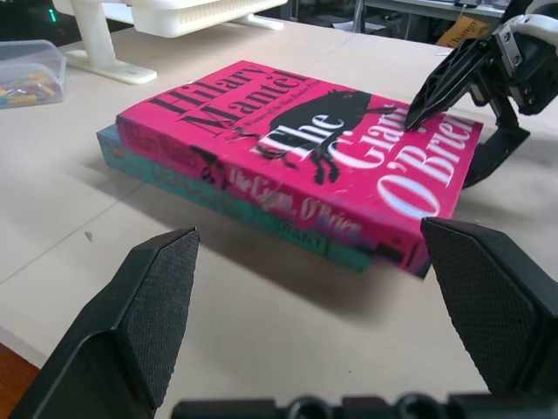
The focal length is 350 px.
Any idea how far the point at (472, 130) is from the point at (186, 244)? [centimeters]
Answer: 24.3 cm or so.
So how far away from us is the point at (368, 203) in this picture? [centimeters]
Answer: Maybe 19.0 cm.
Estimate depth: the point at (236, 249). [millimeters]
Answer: Roughly 221 mm from the viewpoint.
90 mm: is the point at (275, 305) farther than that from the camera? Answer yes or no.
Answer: yes
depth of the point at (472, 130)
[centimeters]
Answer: Its depth is about 25.2 cm.
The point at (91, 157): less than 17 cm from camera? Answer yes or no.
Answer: no
